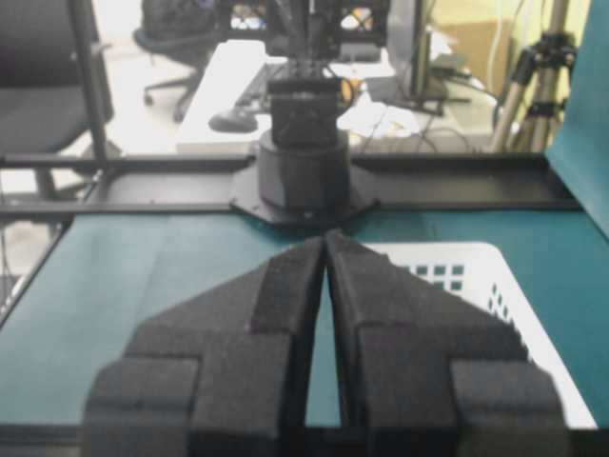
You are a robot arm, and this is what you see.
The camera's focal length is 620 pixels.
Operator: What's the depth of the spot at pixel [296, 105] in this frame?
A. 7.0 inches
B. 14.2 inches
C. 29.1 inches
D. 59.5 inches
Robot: C. 29.1 inches
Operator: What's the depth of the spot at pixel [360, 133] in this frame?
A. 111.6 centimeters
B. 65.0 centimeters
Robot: A. 111.6 centimeters
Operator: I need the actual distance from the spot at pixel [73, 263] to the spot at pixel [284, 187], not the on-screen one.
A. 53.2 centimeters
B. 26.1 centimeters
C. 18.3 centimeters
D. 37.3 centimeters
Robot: B. 26.1 centimeters
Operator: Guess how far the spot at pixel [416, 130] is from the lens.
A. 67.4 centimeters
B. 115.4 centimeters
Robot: B. 115.4 centimeters
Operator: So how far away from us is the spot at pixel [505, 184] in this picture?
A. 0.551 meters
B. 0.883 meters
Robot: B. 0.883 meters
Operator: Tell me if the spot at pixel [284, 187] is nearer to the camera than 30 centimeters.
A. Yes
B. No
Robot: B. No
